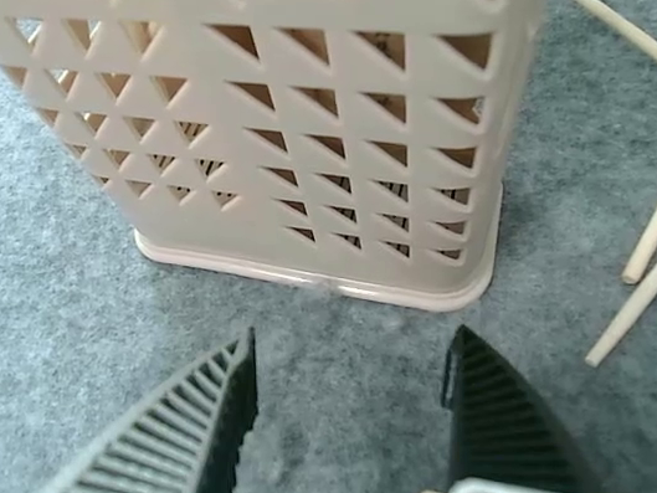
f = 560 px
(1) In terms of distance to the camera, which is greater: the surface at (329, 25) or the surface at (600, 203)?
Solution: the surface at (600, 203)
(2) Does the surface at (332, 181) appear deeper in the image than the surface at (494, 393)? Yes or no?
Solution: yes
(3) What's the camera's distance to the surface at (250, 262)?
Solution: 21.2 cm
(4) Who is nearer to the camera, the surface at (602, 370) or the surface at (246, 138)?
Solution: the surface at (246, 138)
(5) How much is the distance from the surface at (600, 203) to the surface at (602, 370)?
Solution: 6.5 cm
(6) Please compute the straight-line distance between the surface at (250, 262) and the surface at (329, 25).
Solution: 11.9 cm
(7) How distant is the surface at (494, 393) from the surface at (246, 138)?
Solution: 8.6 cm
